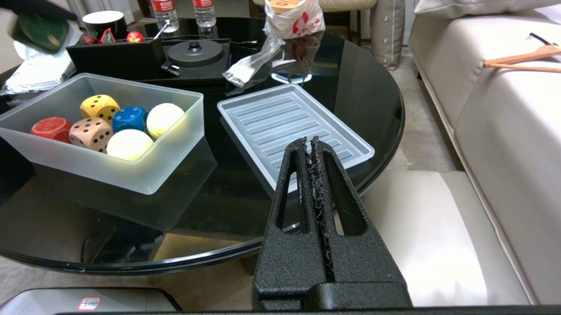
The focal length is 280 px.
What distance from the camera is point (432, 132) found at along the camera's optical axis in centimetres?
123.0

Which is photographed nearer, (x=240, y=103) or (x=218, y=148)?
(x=218, y=148)

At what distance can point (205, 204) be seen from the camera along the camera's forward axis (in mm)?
403

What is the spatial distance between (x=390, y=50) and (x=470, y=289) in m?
1.31

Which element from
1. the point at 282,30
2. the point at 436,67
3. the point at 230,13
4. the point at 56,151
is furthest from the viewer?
the point at 230,13

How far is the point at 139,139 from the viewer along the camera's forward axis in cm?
41.5

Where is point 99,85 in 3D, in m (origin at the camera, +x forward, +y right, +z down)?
(0.530, -0.338, -0.127)

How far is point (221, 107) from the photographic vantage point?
0.56 meters

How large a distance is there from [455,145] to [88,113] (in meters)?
1.02

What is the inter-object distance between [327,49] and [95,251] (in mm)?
715

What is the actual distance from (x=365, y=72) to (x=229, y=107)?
35.0cm

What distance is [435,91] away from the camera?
1129mm

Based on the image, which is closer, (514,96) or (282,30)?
(514,96)

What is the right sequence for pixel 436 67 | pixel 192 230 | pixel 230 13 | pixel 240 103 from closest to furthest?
pixel 192 230 < pixel 240 103 < pixel 436 67 < pixel 230 13

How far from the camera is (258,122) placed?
54.6 cm

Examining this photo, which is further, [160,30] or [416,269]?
[160,30]

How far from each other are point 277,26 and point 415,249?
69.5 centimetres

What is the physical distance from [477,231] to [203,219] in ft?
2.22

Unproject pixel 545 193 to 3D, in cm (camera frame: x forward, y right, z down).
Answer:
(55.8, 51.8, 7.7)

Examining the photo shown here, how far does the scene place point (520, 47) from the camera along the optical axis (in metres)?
0.83

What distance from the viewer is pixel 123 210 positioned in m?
0.40

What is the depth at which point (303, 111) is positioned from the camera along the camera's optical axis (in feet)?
1.88

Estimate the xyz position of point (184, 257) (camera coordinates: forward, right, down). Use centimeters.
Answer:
(34.3, -11.7, 12.3)
